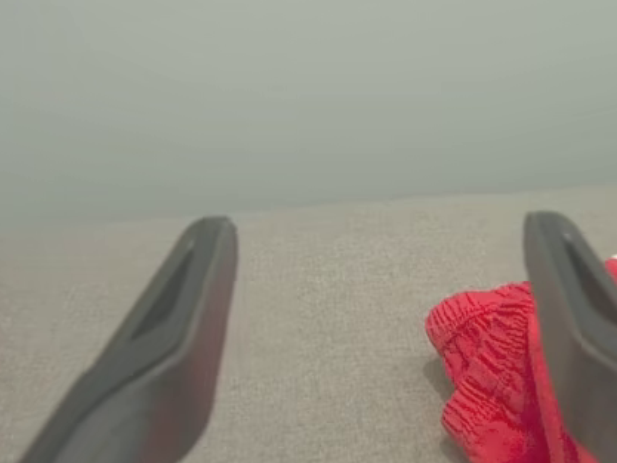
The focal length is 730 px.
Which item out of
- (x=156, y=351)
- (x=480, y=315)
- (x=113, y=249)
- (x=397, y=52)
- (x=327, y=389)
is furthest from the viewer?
(x=397, y=52)

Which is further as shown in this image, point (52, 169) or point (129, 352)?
point (52, 169)

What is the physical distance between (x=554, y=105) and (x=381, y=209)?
369 millimetres

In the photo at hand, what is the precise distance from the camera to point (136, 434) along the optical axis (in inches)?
3.02

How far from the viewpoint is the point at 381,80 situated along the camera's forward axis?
0.729 metres

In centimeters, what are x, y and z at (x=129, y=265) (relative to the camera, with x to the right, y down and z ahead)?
(-9.9, 1.8, 42.1)

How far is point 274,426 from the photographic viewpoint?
29.1 cm

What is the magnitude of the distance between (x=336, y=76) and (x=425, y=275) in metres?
0.386

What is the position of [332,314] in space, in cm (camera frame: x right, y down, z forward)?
(1.1, 3.9, 35.5)

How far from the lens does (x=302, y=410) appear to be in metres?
0.297

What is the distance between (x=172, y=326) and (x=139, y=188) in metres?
0.709

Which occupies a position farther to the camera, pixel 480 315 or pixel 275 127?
pixel 275 127

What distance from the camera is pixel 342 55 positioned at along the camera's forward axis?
0.716 meters

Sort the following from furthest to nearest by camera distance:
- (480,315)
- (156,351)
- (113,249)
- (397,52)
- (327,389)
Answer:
(397,52)
(113,249)
(327,389)
(480,315)
(156,351)

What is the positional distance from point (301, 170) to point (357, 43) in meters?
0.148

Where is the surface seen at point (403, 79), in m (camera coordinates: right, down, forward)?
(0.095, -0.155, 0.729)

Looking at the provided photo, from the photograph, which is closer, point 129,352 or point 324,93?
point 129,352

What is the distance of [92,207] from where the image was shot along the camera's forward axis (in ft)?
2.576

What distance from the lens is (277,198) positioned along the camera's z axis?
30.98 inches

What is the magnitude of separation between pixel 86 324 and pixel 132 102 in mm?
408

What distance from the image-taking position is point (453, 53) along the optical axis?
0.717m

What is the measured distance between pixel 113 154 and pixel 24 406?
474 millimetres

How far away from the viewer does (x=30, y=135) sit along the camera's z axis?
2.441ft
